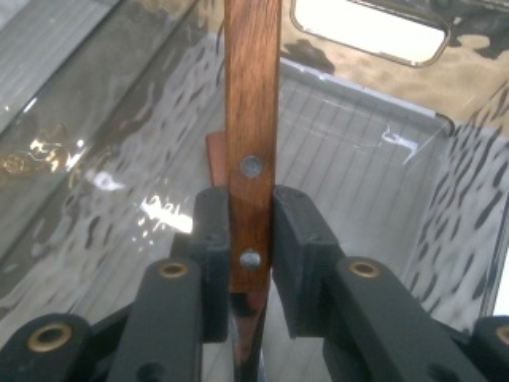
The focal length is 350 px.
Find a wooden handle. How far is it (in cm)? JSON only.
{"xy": [248, 37], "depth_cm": 8.2}
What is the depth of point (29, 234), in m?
0.127
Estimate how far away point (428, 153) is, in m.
0.210
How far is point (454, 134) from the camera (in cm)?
21.1
